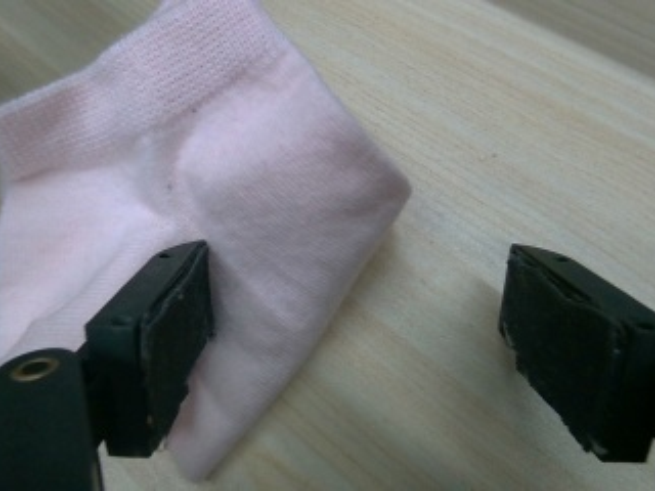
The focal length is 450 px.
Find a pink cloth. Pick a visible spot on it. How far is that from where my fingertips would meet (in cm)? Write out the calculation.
Where the fingertips would meet: at (351, 271), depth ~ 11.2 cm
Pink cloth: at (195, 142), depth ~ 10.2 cm
Forward = object depth - fingertip depth = 10.2 - 11.2 = -1.0 cm
Right of the fingertips ~ -3.7 cm
Down from the fingertips ~ -3.0 cm
Distance = sqrt(forward**2 + right**2 + down**2) = sqrt((-1.0)**2 + (-3.7)**2 + (-3.0)**2) = 4.9 cm
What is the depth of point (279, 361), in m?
0.103
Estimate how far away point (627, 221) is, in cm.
11.2
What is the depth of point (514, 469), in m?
0.096
